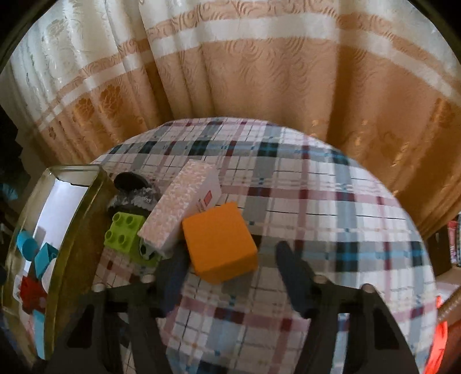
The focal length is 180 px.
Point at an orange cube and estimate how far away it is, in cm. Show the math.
Pixel: (223, 251)
Edges: (189, 254), (249, 233)
Size in the image = √((249 - 189)² + (254 - 233)²) = 64 px
Real size ≈ 3.7 cm
Distance = focal length × real size / size in the image = 180 × 3.7 / 64 = 10.4 cm
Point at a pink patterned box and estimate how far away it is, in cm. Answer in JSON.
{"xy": [194, 191], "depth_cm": 12.2}
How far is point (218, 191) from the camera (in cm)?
15.6
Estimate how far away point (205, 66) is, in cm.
21.1
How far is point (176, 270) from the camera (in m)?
0.08
